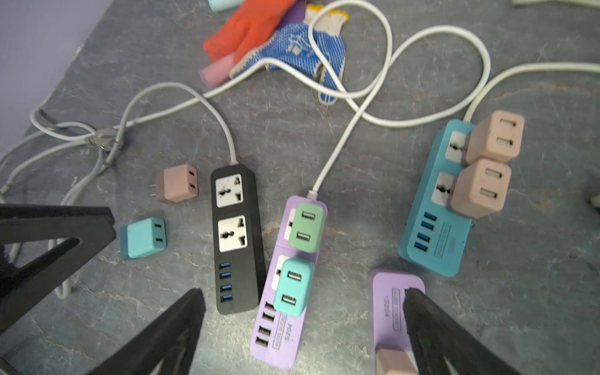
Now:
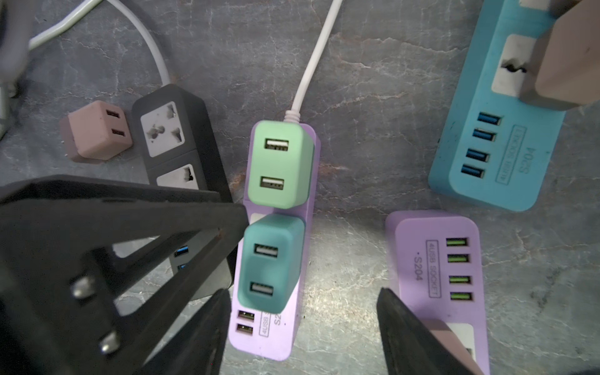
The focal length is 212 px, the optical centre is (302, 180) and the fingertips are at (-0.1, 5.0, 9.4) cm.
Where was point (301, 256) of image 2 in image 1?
[310, 288]
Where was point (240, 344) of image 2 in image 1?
[257, 353]
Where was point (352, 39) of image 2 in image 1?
[354, 153]
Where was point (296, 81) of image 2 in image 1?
[317, 172]
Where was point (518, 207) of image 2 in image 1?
[447, 274]
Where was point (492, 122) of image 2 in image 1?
[432, 219]
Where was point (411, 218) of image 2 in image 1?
[383, 272]
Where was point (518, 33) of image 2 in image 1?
[445, 172]
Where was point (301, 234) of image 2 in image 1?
[313, 272]
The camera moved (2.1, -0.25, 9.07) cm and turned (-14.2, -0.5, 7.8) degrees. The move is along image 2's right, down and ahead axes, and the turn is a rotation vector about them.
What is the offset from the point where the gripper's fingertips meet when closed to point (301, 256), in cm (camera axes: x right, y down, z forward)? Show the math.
Same point in image 1: (310, 288)
Lens distortion: small, but non-square pixels can throw off triangulation
Estimated depth: about 13.3 cm
Right of the camera: about -0.1 cm
Down from the camera: about 4.5 cm
From the fingertips = (right, down, depth) - fingertips = (-0.1, 4.5, 13.3) - (-0.1, 5.0, 9.4) = (0.0, -0.5, 3.9) cm
Is that point where the fingertips would close? no
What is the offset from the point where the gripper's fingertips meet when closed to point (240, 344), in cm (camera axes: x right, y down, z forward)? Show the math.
Same point in image 1: (257, 353)
Lens distortion: small
Corrected for the turn = (257, 353) rotated by (14.2, 0.5, -7.8) degrees = (283, 282)
Disparity in y = 282 - 344 = -62 px
Pixels from centre = 282 - 180 = 102 px
Depth = (focal length * move down - pixels from centre * move ahead) / disparity = (212 * (-0.25) - 102 * 9.07) / (-62) = (-53 - 925.14) / (-62) = -978.14 / (-62) = 15.8 cm
Right of the camera: about -4.7 cm
Down from the camera: about 11.5 cm
From the fingertips = (right, down, depth) - fingertips = (-4.7, 11.5, 15.8) - (-0.1, 5.0, 9.4) = (-4.6, 6.5, 6.4) cm
Is that point where the fingertips would close? no
